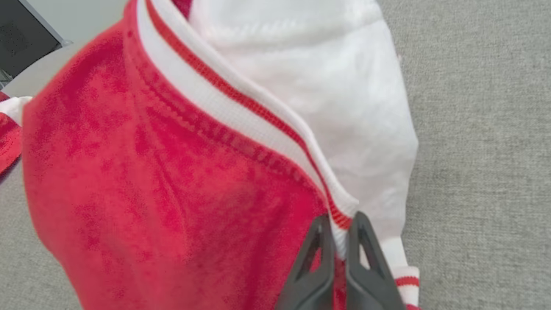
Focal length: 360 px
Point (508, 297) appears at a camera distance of four inches.
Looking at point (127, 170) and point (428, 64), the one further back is point (428, 64).
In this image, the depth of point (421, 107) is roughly seven inches.
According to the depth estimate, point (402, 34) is nine inches from the camera.
